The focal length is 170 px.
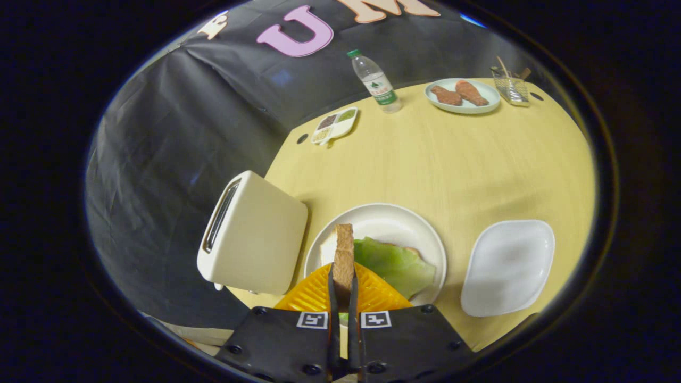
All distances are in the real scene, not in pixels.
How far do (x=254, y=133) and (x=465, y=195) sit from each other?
2.979ft

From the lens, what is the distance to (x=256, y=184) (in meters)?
0.247

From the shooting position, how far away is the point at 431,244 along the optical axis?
0.204 m

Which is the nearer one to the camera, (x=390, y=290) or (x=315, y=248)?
(x=390, y=290)

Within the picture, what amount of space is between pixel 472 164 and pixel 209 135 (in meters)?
0.958

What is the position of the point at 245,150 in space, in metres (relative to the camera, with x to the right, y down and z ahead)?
(-0.502, -0.272, 0.735)

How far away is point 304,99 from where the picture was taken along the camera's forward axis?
26.24 inches

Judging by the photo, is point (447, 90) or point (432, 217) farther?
point (447, 90)

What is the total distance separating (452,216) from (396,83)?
633 millimetres

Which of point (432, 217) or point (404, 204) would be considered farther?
point (404, 204)

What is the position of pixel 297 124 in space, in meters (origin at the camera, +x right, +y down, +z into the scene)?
(-0.251, -0.441, 0.811)

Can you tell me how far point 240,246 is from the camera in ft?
0.691

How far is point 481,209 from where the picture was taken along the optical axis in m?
0.188

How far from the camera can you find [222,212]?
0.257 meters

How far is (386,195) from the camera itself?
0.962 feet

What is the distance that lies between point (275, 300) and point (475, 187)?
16.19 inches

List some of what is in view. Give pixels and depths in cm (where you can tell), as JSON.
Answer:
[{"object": "water bottle", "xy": [375, 82]}, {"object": "cream toaster", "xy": [255, 234], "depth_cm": 23.6}, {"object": "leafy greens", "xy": [396, 263], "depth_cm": 17.5}, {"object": "round white plate", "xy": [420, 226], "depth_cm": 22.1}, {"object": "white tray", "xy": [508, 266]}, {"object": "clear glass holder", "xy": [509, 86]}]

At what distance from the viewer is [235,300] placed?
0.631m
